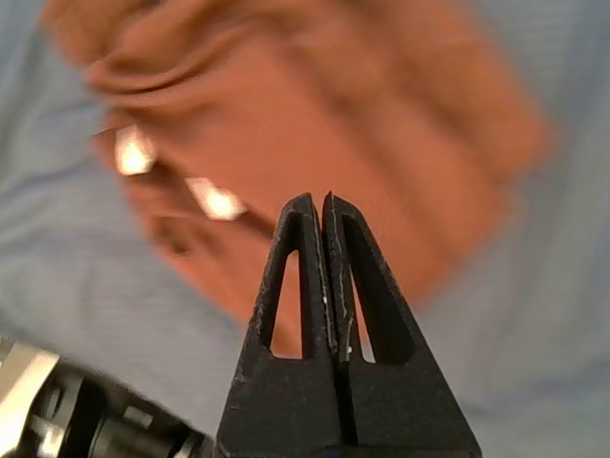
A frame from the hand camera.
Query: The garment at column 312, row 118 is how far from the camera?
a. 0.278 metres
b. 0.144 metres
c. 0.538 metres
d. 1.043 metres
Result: a
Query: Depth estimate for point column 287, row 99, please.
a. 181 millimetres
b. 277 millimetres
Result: b
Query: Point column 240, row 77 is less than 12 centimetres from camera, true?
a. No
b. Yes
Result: a
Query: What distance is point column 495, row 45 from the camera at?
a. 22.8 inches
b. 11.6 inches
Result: b
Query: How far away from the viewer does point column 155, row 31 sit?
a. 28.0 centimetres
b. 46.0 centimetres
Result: a
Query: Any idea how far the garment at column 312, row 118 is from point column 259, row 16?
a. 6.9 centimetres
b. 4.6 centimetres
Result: a
